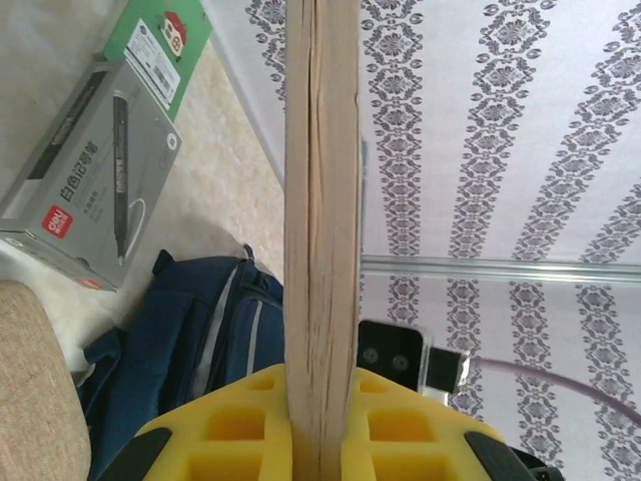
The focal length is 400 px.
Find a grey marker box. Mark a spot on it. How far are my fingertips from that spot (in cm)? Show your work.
Where the fingertips would meet: pixel (317, 387), depth ≈ 9.4 cm
Grey marker box: pixel (65, 214), depth ≈ 23.6 cm
Forward = object depth − fingertip depth = 23.6 − 9.4 = 14.2 cm
Right of the fingertips ≈ -15.1 cm
Down from the fingertips ≈ -5.2 cm
Total distance = √(forward² + right² + down²) = √(14.2² + (-15.1)² + (-5.2)²) = 21.4 cm
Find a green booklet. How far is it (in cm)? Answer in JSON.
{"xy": [161, 35], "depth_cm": 34.6}
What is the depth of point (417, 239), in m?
0.88
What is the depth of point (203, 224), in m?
0.45
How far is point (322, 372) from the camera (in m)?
0.07
